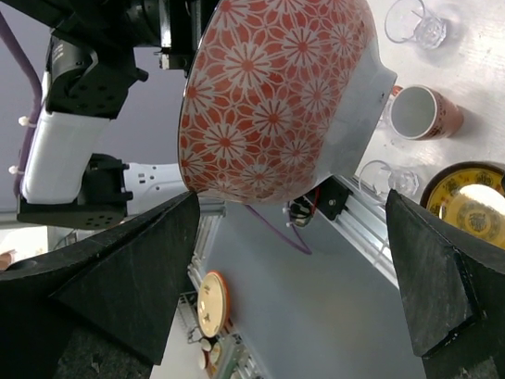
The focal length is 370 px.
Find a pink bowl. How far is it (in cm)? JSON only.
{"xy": [287, 38], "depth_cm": 10.8}
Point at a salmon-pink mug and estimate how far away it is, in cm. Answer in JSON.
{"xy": [421, 114], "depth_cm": 45.2}
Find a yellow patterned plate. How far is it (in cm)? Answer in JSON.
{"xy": [466, 195], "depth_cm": 48.1}
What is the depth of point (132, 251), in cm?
9.2
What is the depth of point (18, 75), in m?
0.60
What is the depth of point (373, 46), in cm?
13.6
